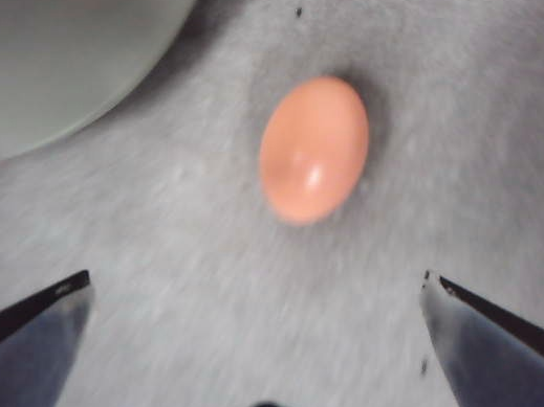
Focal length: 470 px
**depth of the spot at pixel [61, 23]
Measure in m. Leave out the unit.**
0.145

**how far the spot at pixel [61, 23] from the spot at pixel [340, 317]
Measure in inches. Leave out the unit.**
6.4

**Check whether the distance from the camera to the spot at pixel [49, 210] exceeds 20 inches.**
no

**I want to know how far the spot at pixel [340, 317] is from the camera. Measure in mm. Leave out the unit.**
216

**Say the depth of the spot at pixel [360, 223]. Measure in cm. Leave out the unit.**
21.5

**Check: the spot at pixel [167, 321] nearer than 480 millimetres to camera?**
yes

